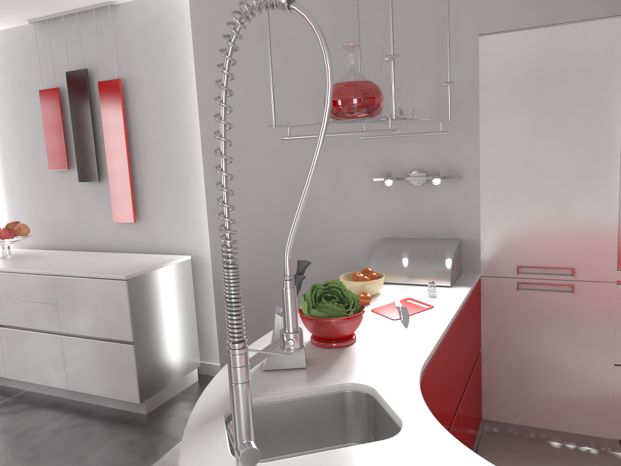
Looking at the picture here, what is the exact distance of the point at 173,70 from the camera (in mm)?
3561

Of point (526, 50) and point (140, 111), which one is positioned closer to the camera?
point (526, 50)

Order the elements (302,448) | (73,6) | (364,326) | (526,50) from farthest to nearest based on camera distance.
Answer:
(73,6), (526,50), (364,326), (302,448)

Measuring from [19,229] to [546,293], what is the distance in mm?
3567

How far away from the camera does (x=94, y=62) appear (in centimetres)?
384

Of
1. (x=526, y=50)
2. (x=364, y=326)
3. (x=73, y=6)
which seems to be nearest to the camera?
(x=364, y=326)

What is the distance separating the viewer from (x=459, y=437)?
7.26 feet

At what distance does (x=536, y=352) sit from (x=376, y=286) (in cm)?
95

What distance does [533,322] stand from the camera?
265 cm

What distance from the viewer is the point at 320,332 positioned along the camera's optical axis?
5.84 ft

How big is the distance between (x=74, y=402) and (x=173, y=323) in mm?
827

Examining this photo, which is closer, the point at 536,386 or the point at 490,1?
the point at 490,1

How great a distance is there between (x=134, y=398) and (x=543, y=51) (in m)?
2.91

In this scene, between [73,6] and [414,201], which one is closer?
[414,201]

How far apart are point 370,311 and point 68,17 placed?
10.5ft

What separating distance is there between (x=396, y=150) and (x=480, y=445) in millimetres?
1573

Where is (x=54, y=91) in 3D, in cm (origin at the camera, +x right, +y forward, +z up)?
(-189, 397, 104)

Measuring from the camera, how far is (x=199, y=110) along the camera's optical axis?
3277 millimetres

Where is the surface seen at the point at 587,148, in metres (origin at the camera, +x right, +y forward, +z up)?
(1.25, 2.43, 0.38)

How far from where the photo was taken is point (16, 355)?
365 centimetres

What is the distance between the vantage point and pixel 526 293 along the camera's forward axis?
8.66 ft

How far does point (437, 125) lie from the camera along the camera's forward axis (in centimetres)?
269

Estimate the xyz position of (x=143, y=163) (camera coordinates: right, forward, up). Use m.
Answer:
(-1.18, 3.79, 0.49)
